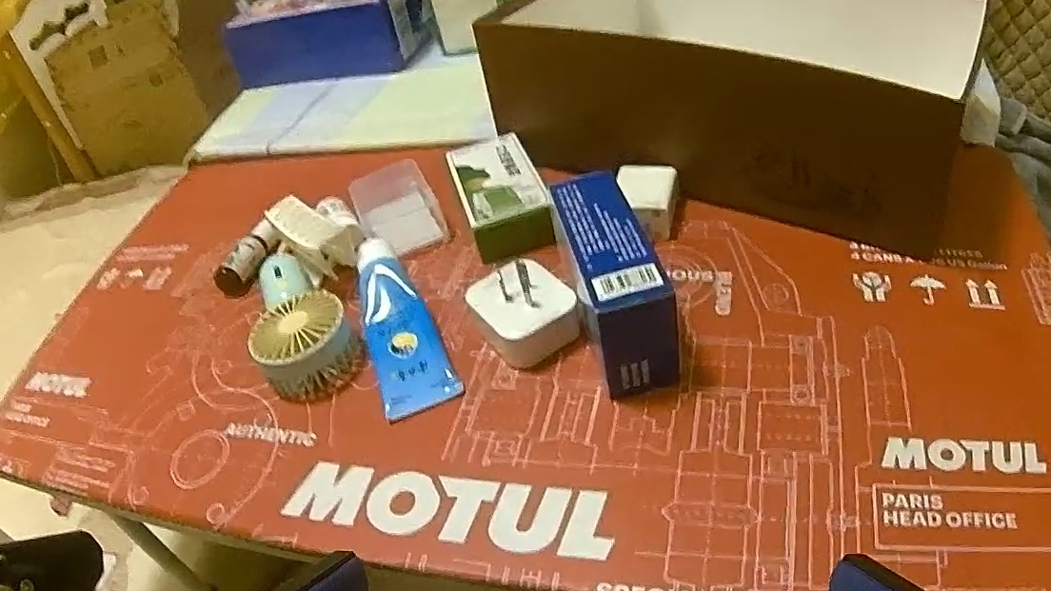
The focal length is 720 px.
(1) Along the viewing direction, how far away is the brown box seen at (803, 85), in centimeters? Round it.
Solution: 37 centimeters
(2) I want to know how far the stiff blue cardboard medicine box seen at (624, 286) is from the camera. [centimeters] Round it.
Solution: 33 centimeters
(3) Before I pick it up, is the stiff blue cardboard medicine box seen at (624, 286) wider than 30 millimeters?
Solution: Yes
